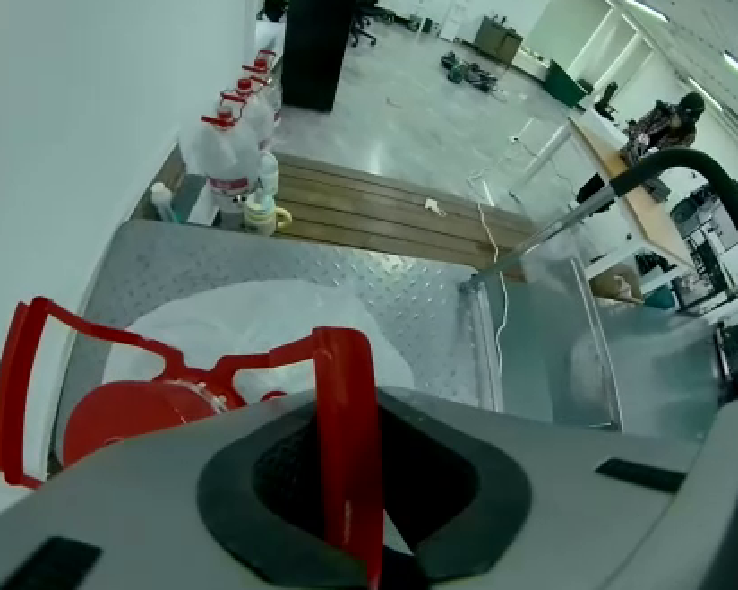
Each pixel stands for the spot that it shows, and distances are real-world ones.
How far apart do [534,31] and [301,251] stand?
6470mm

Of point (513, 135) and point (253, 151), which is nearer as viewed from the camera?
point (253, 151)

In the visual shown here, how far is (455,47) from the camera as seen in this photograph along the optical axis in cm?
370.6

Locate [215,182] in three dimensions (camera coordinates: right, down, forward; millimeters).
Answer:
(-641, -460, 962)

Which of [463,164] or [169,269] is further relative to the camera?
[463,164]

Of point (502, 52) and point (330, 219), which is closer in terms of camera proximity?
point (330, 219)

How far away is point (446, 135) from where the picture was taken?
2055mm

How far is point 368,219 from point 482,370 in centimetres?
83.1

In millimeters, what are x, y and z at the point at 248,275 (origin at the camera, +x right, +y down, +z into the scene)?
(-298, -44, 628)

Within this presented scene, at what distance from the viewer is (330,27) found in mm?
1148

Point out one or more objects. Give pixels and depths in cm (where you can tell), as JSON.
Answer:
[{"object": "wooden pallet", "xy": [387, 212], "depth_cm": 130.9}, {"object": "red cap", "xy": [122, 422]}, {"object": "black cabinet", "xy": [317, 24], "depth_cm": 112.3}, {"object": "red carrying handle", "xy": [346, 416]}]

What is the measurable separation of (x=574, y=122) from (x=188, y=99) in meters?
2.172

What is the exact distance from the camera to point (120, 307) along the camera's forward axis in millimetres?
497

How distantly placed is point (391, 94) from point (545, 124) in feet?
8.617

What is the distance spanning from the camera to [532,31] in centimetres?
330.7

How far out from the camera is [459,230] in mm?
1434

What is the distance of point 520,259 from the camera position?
24.51 inches

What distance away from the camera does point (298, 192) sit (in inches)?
46.35
